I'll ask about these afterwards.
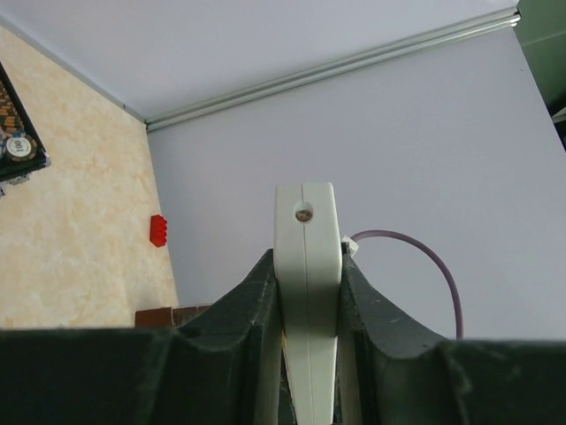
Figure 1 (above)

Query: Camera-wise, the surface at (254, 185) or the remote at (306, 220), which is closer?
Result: The remote at (306, 220), I think.
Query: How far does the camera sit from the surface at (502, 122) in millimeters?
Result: Somewhere near 845 mm.
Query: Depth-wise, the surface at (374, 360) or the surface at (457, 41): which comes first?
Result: The surface at (374, 360) is closest.
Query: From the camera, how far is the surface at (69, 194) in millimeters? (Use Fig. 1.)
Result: That's 618 mm.
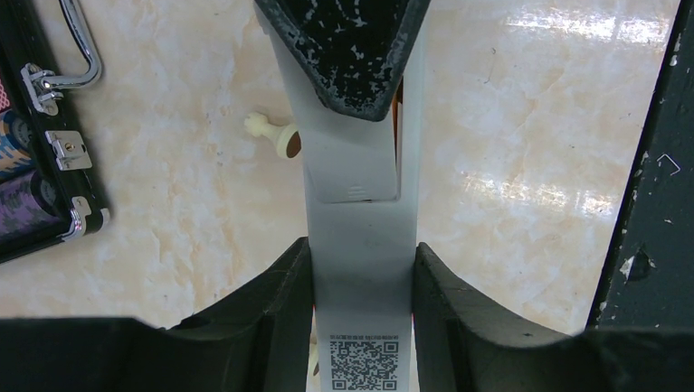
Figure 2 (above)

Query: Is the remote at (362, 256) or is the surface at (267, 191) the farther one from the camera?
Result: The surface at (267, 191) is the more distant one.
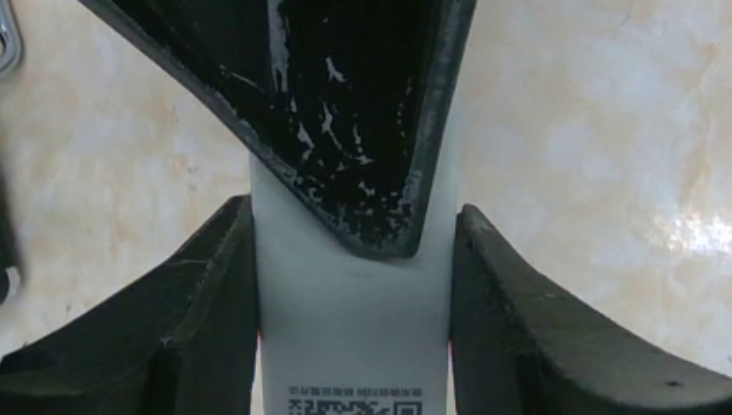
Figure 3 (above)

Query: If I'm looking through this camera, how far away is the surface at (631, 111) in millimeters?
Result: Somewhere near 272 mm.
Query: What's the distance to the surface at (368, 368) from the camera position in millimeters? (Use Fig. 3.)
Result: It's 141 mm away.
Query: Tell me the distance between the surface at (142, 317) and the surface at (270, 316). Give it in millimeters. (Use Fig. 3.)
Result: Close to 47 mm.
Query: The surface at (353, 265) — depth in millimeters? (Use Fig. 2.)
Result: 129 mm, roughly.
